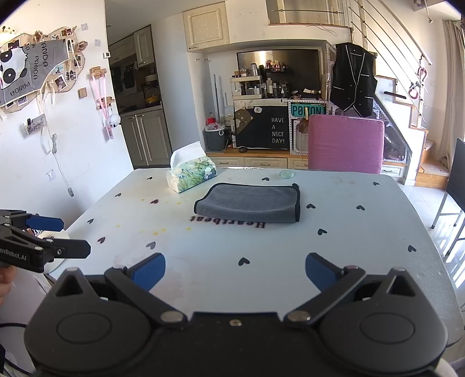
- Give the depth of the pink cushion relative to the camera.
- Roughly 1.78 m.
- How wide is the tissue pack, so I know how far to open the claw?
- Roughly 0.17 m.
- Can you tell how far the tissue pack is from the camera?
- Roughly 0.77 m.
